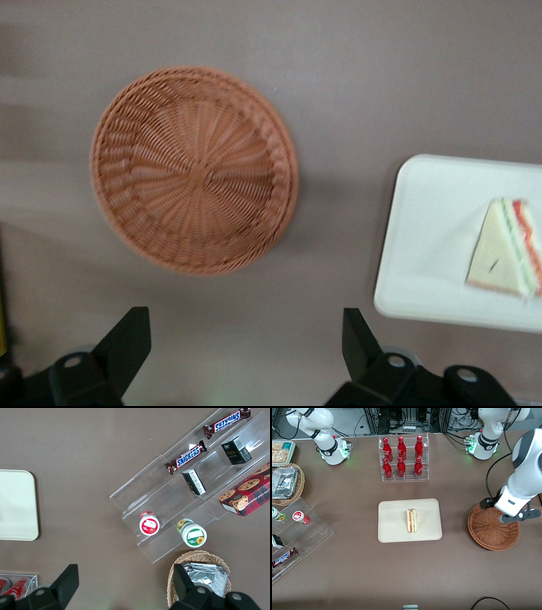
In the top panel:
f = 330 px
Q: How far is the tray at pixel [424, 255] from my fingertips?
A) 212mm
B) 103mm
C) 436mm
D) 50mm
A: C
